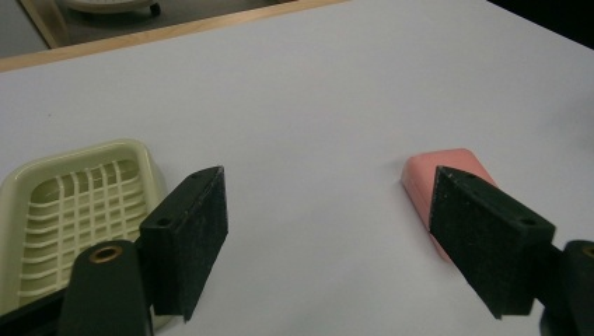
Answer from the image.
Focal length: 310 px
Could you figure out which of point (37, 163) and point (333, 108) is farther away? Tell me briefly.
That would be point (333, 108).
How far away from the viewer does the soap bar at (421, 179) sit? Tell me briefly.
20.9 cm.
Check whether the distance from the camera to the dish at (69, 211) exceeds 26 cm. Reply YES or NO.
NO.
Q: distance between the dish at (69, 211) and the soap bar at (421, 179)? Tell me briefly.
My estimate is 23.2 cm.
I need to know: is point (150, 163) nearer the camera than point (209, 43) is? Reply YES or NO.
YES.
